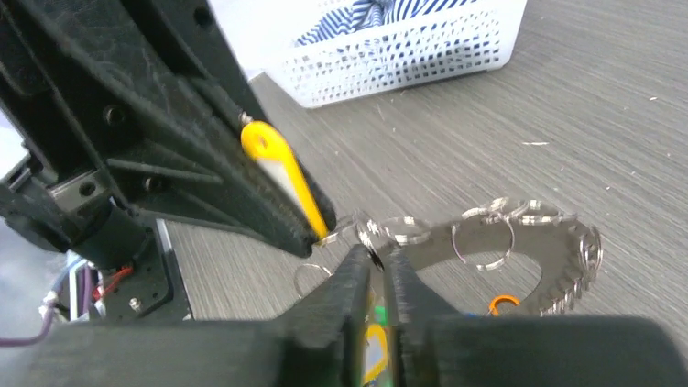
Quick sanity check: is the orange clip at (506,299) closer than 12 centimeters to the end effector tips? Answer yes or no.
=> No
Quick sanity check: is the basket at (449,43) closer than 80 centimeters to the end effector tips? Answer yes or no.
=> Yes
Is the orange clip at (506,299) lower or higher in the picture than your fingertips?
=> Lower
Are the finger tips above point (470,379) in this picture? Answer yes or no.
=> Yes
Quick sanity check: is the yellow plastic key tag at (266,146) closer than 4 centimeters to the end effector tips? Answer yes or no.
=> No
